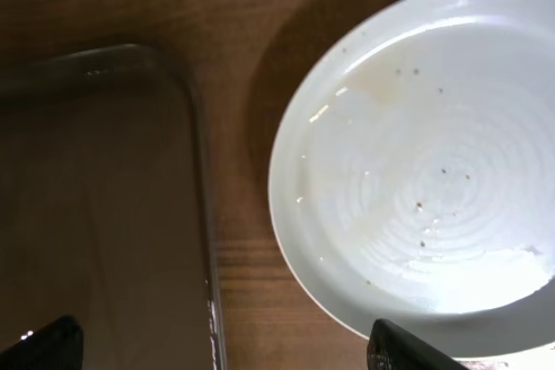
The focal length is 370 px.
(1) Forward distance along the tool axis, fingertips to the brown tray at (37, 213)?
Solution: 174 millimetres
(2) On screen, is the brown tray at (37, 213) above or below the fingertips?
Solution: above
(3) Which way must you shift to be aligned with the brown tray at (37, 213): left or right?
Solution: left
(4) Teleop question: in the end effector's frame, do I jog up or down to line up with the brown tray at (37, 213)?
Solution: down
